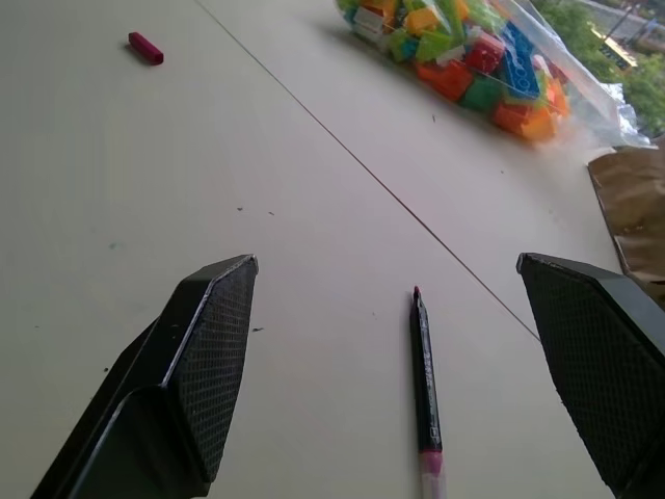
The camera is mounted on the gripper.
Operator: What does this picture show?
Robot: Two black gripper fingers reach over a pale surface with an uncapped marker, a small red-pink piece, a clear bag of colorful blocks and something brown at the edge.
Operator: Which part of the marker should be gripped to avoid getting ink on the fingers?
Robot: the barrel, away from the tip
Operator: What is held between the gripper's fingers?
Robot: nothing
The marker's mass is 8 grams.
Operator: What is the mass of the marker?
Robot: The marker's mass is 8 grams.
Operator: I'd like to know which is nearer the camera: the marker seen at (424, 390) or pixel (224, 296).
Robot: pixel (224, 296)
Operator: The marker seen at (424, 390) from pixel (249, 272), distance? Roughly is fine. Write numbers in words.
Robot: seventeen centimetres
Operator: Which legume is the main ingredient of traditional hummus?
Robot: chickpeas
